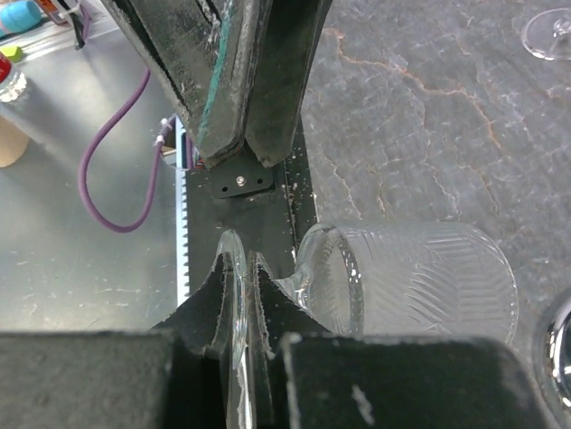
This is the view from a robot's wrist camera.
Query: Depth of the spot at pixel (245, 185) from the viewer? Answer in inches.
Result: 16.7 inches
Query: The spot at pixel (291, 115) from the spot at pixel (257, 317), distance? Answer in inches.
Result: 3.9 inches
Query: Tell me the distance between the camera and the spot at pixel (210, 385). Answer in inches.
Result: 1.9 inches
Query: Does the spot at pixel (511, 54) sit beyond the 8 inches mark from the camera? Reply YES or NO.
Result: YES
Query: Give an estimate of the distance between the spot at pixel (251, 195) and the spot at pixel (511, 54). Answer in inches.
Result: 12.2 inches
